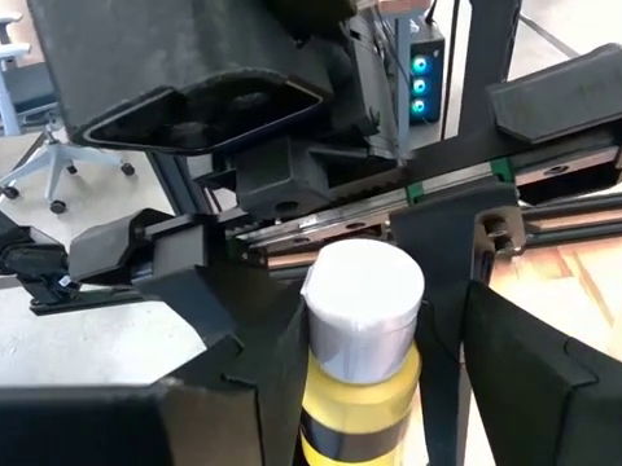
Between the surface at (3, 302) and the surface at (267, 332), the lens is nearest to the surface at (267, 332).
Relative to the camera, the surface at (511, 100) sits at a depth of 0.10 meters.
A string stretched from the surface at (267, 332) to the surface at (511, 100) would measure 0.08 meters.
The surface at (305, 334) lies at roughly 0.09 meters from the camera.
Measured in 3D, the distance from the surface at (500, 307) to the surface at (305, 334) is 0.04 meters.
Going straight from the surface at (207, 34) to the surface at (380, 420) covers 0.09 meters.
The depth at the surface at (380, 420) is 0.09 meters.
